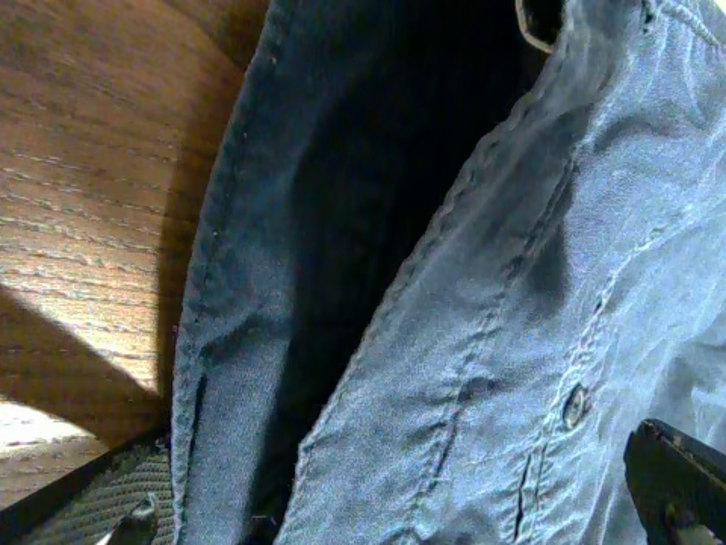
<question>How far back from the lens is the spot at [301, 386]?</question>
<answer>9.6 centimeters</answer>
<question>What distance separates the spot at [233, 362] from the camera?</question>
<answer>8.9 centimeters</answer>
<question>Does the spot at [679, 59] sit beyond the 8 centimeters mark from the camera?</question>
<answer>Yep</answer>
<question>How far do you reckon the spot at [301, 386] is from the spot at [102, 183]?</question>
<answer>4.8 centimeters</answer>
